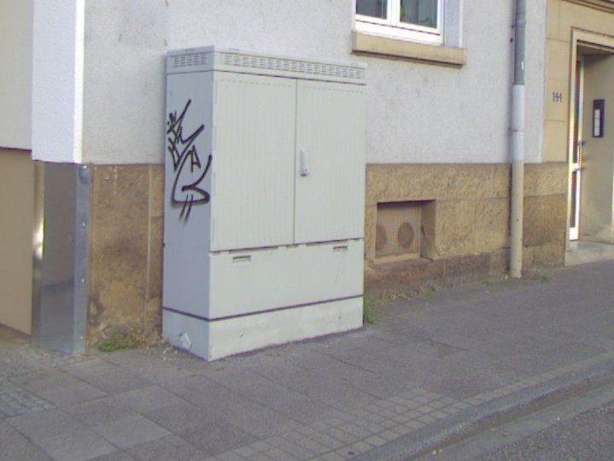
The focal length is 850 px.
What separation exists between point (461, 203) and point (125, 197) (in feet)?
11.8

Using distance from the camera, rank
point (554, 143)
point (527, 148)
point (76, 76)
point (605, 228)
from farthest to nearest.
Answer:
point (605, 228) → point (554, 143) → point (527, 148) → point (76, 76)

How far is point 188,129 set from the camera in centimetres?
527

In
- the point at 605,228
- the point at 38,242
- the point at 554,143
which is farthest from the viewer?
the point at 605,228

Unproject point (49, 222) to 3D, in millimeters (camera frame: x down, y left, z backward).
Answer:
(-45, 1558, -5128)

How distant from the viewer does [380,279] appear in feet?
23.2

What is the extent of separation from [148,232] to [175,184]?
1.13 ft

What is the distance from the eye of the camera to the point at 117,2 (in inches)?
201

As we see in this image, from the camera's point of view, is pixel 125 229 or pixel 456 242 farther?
pixel 456 242

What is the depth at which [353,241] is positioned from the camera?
599 centimetres

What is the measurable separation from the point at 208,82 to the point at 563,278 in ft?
15.3

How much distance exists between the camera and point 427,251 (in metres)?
7.70

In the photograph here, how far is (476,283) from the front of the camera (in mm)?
7788

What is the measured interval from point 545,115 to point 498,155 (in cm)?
92

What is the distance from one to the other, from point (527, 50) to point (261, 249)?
4.32 meters

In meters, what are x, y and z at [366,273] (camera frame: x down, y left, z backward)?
(0.33, -0.48, -6.97)

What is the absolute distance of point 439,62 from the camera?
294 inches

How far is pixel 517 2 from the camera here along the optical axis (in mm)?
8246

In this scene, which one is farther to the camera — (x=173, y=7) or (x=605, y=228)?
(x=605, y=228)

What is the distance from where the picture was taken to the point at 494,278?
26.4 feet

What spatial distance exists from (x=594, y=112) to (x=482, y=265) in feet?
10.7

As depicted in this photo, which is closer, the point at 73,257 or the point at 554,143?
the point at 73,257

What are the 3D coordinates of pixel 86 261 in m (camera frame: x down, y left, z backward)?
(0.17, 1.32, -5.10)
